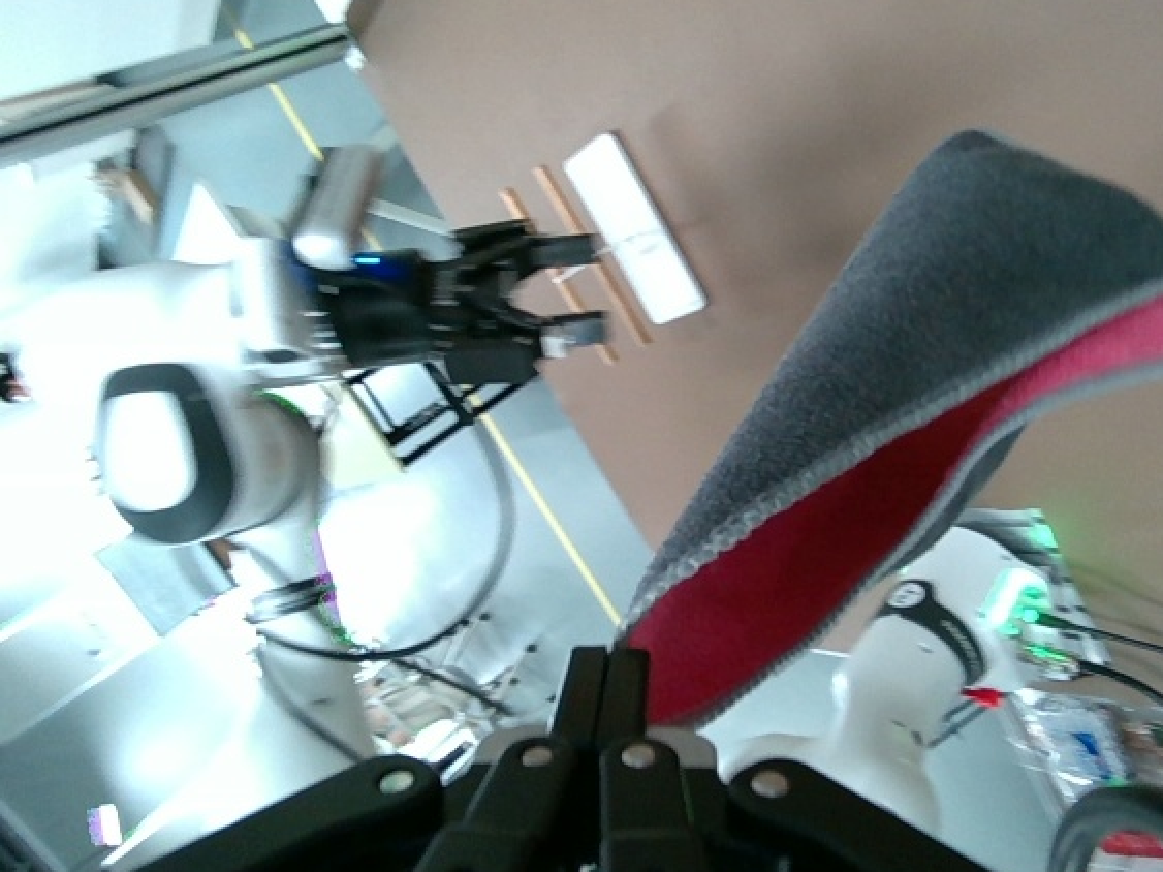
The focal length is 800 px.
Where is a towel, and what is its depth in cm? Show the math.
Pixel: (1017, 288)
Endpoints: (664, 542), (1149, 208)
Size in the image = √((1149 - 664)² + (542 - 208)²) = 589 px
Physical size ≈ 13.0 cm
Depth = focal length × physical size / size in the image = 800 × 13.0 / 589 = 17.7 cm
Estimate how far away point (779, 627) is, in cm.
18.5
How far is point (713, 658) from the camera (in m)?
0.179
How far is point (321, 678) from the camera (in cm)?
52.9
